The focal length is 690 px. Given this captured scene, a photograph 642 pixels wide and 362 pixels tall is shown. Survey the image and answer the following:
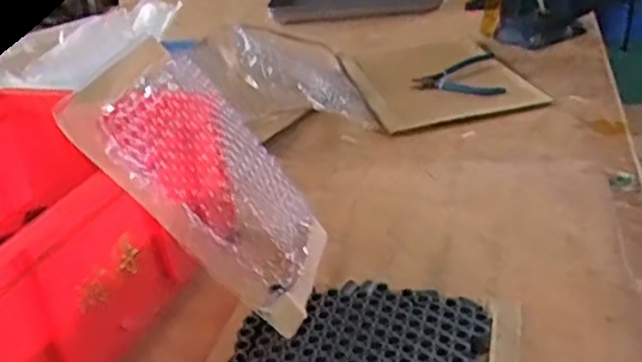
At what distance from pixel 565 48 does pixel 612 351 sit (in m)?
0.843

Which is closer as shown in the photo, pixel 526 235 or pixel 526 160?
pixel 526 235

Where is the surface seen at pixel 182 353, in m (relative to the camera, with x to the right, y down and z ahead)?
(-0.116, 0.144, 0.575)

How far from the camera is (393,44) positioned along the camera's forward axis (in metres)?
1.428

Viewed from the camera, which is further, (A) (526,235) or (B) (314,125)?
(B) (314,125)

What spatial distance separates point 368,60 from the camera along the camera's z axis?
4.872 ft

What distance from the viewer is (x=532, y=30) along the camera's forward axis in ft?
4.221

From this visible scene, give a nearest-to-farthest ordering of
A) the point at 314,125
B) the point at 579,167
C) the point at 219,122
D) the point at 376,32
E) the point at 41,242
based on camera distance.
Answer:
the point at 41,242 < the point at 219,122 < the point at 579,167 < the point at 314,125 < the point at 376,32

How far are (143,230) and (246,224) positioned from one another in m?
0.100

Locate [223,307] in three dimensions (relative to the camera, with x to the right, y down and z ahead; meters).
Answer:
(-0.087, 0.113, 0.614)

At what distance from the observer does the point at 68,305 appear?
0.516m

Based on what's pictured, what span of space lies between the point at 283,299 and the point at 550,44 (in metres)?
0.942

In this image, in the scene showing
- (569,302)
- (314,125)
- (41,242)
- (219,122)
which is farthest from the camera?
(314,125)

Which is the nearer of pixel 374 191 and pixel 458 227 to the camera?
pixel 458 227

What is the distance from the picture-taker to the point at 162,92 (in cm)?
60.8

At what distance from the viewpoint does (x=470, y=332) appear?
52.0cm

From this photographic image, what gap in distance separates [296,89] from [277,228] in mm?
397

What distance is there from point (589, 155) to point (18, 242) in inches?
24.37

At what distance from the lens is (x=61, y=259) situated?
505 millimetres

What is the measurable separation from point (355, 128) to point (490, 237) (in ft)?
1.108

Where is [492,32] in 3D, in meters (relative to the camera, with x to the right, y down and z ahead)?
(0.335, -0.288, 1.336)

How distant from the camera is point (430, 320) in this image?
0.540 metres

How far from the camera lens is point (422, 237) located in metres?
0.682
